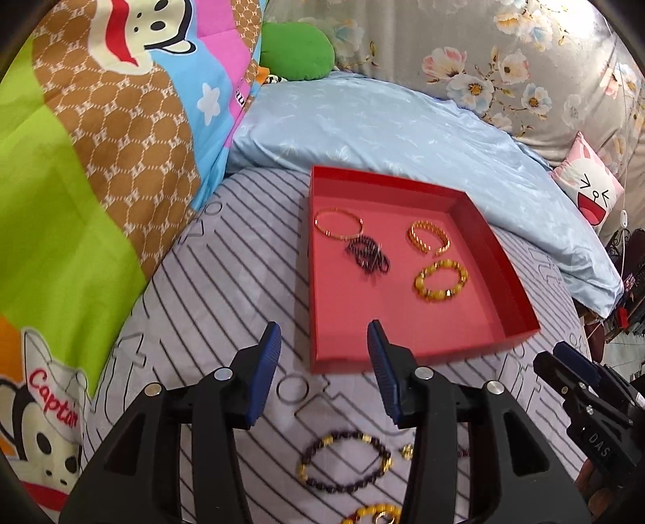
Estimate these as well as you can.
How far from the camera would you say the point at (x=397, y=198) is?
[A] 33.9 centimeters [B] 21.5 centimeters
A
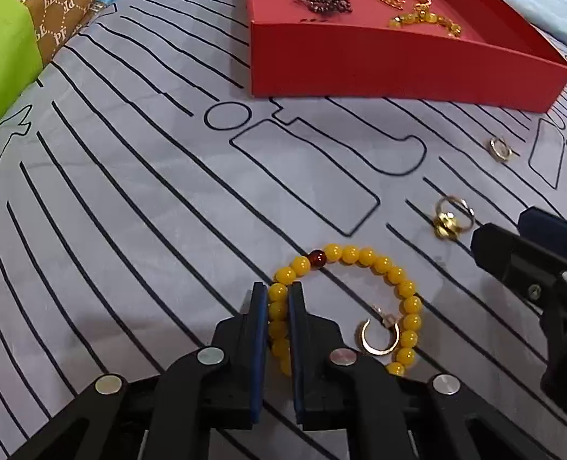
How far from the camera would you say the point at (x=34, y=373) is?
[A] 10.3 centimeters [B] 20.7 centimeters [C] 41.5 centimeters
A
